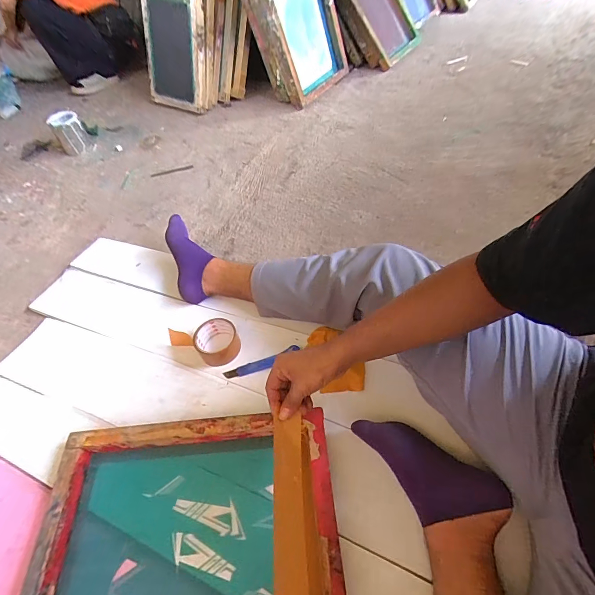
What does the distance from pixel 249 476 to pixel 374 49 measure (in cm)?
178.0

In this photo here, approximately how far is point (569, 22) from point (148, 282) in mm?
1957

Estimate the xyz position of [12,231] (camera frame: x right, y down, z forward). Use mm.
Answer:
(-881, -205, 1071)

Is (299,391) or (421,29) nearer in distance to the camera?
(299,391)

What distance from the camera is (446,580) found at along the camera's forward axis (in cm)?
44.3

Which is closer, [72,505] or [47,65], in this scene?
[72,505]

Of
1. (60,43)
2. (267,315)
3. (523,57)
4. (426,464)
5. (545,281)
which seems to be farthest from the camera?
(60,43)

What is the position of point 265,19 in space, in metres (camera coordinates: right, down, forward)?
(-0.116, -1.011, 1.261)

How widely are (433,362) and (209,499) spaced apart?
0.43 meters

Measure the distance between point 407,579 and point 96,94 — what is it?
6.631 ft

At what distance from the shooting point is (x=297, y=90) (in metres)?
1.36

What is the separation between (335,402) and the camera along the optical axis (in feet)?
2.13

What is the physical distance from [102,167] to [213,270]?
0.78 meters

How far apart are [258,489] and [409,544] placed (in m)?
0.24

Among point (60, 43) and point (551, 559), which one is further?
point (60, 43)

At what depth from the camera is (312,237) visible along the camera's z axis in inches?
36.64

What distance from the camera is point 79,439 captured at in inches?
24.10

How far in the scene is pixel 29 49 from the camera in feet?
5.41

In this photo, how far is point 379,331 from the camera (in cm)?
48.1

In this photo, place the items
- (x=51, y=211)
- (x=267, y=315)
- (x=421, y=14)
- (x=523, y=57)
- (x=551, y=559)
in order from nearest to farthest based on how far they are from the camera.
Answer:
(x=551, y=559), (x=267, y=315), (x=51, y=211), (x=523, y=57), (x=421, y=14)

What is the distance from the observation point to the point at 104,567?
0.53 m

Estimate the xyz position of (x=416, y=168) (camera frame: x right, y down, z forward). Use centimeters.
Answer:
(36.2, -39.4, 105.9)

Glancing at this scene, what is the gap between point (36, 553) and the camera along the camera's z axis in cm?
51.8
